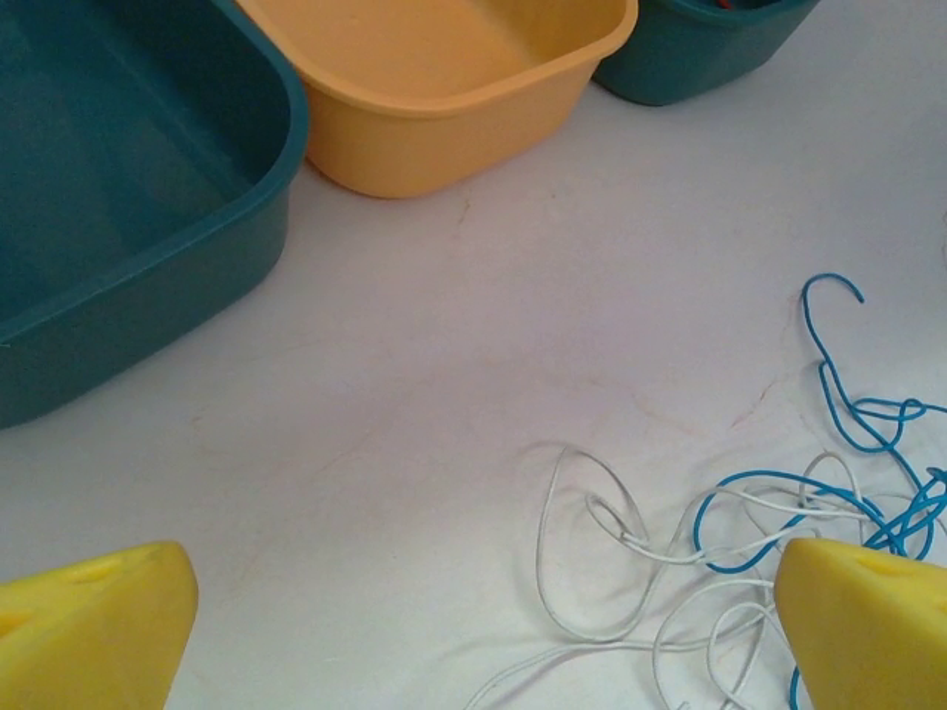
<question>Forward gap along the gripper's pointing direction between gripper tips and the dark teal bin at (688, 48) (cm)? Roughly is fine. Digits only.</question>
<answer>24</answer>
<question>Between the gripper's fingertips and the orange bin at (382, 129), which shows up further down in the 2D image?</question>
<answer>The gripper's fingertips.</answer>
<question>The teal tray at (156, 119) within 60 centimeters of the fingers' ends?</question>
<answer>Yes.</answer>
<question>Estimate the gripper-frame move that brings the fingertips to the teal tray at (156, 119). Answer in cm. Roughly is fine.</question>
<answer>left: 14, up: 6, forward: 19</answer>
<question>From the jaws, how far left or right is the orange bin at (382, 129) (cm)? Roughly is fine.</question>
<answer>left: 3</answer>
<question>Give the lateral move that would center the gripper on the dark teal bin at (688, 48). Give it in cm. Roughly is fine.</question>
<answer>right: 10</answer>
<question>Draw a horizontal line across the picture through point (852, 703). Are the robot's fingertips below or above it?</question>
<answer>Above.</answer>
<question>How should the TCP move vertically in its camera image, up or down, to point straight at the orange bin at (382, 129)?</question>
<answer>up</answer>
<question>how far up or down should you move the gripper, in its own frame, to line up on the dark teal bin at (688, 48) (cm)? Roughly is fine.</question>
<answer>up: 8</answer>
